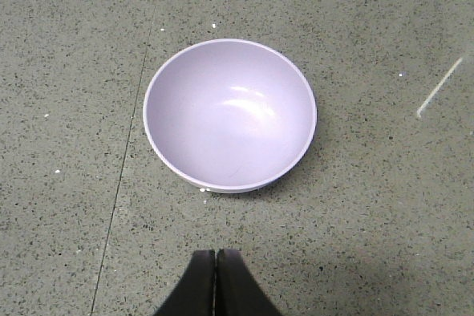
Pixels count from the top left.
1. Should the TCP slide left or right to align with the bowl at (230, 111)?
right
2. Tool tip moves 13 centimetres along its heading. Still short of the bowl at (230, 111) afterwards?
yes
